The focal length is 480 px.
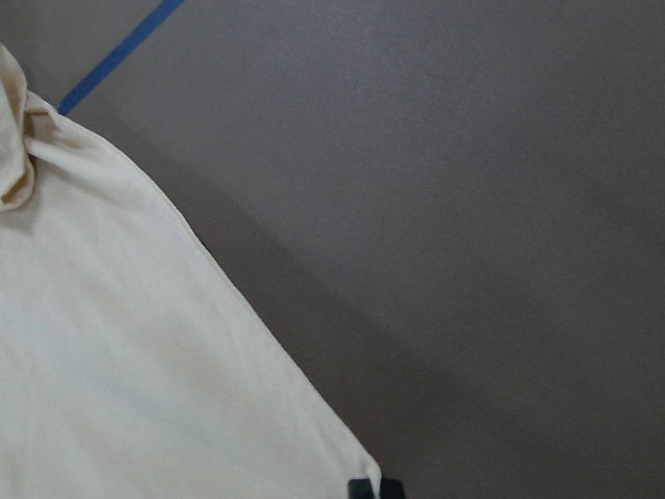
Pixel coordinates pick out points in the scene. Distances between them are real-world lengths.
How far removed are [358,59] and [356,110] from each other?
0.079 ft

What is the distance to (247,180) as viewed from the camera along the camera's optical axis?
22.5cm

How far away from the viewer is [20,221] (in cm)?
25.7

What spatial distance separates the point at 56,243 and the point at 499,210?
0.709 ft

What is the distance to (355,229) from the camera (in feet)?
0.674

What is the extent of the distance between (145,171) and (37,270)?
7.8 cm

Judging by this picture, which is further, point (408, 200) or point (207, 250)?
point (207, 250)

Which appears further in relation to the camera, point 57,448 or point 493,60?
point 57,448

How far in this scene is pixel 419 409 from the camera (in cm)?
18.7

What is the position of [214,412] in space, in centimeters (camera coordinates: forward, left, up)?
(20.7, 5.1, -7.1)

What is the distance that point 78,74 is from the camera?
10.47 inches

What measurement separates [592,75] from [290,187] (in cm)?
13.0

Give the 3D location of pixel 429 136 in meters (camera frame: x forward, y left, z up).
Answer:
(0.202, -0.040, 0.047)

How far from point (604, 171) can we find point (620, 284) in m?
0.043

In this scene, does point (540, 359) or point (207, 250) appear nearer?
point (540, 359)

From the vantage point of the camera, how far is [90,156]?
24.6cm

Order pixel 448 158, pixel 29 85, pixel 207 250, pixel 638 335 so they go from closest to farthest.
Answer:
1. pixel 638 335
2. pixel 448 158
3. pixel 207 250
4. pixel 29 85

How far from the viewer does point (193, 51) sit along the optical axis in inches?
9.63

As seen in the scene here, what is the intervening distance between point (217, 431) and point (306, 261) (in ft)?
0.269

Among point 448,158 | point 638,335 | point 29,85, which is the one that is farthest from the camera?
point 29,85

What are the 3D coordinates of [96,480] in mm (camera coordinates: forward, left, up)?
(222, 110, -108)

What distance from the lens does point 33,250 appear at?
25.1 cm

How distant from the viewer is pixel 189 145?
237 millimetres
